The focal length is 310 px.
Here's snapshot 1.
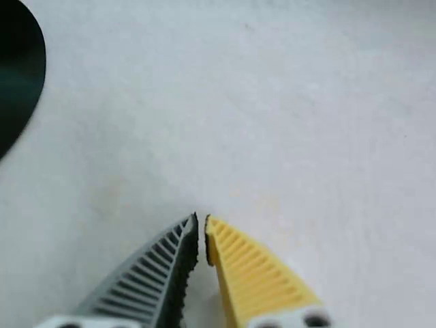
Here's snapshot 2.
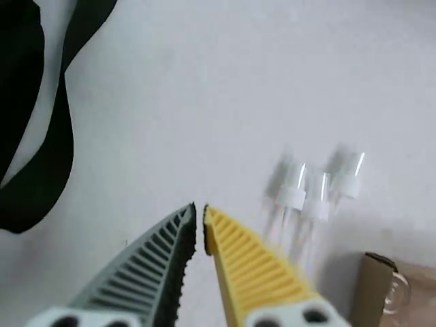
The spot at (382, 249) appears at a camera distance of 266 mm.
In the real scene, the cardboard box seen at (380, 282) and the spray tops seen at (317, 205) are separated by 74 mm, point to point.
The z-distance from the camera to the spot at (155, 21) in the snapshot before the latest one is 229 mm.
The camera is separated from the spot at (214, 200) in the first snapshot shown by 172 mm.
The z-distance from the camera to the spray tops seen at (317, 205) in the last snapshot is 270 mm.
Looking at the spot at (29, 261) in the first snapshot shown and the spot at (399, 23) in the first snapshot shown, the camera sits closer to the spot at (29, 261) in the first snapshot shown.
